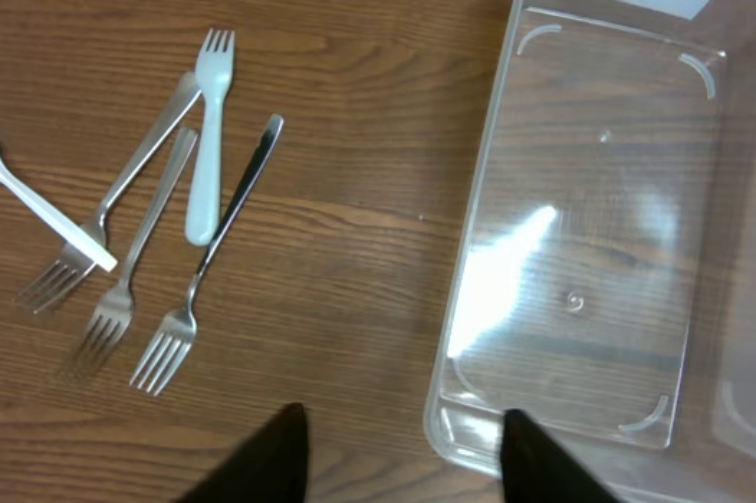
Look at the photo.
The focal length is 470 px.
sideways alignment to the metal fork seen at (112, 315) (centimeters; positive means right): -19.5
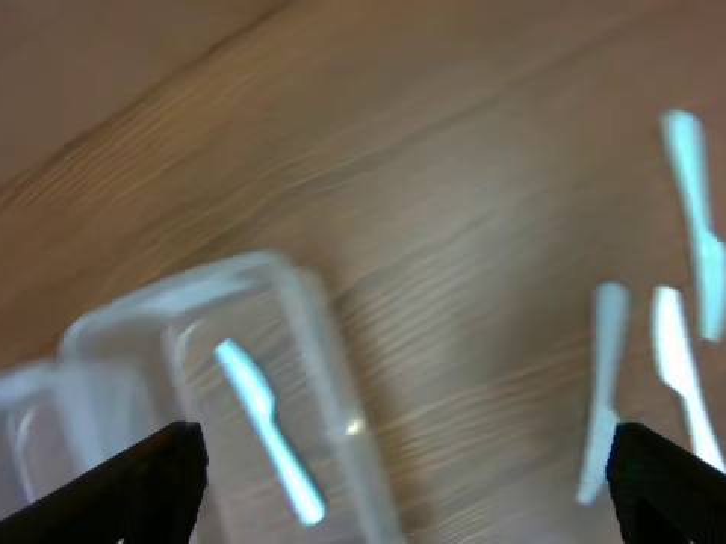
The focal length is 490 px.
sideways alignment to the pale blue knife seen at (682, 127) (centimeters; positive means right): 21.8
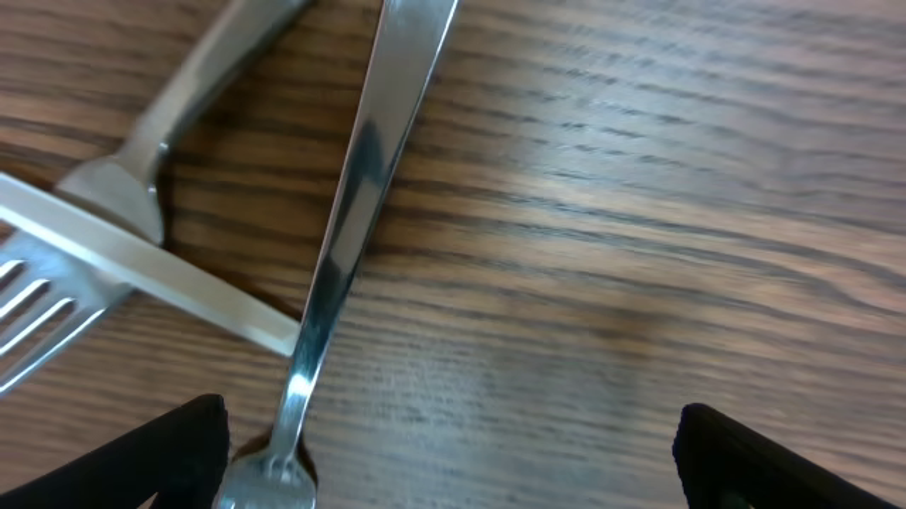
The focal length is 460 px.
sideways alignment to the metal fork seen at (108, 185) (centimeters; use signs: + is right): -7.6
